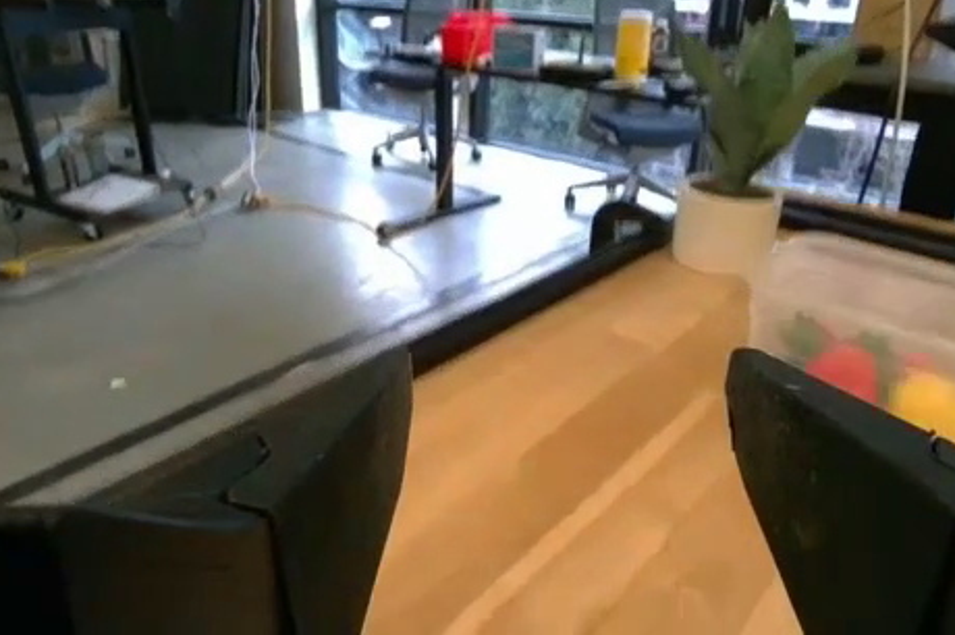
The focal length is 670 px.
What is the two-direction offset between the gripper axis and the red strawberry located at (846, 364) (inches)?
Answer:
It's 7.2 inches right and 5.2 inches down.
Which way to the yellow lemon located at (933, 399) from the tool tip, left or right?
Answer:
Right for the yellow lemon located at (933, 399).
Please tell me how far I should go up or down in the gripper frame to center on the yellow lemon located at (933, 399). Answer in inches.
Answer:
It's 5.4 inches down in the gripper's frame.
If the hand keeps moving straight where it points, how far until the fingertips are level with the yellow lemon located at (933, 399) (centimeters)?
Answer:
About 22.1 centimeters along the axis.
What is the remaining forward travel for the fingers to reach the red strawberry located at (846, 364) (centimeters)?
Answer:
Still 25.2 centimeters.
